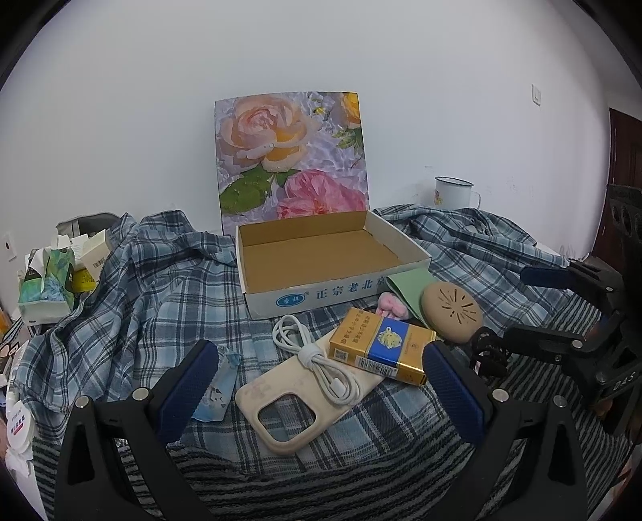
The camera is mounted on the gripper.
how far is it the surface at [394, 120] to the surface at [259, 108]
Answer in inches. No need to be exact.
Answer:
13 inches.
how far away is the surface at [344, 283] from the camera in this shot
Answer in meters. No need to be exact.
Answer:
0.27 meters.
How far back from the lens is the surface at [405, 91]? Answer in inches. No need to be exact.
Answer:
19 inches.
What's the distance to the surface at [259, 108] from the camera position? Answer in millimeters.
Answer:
401 millimeters.
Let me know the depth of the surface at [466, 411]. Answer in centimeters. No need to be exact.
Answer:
6 centimeters.
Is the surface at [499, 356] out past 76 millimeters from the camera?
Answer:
Yes.
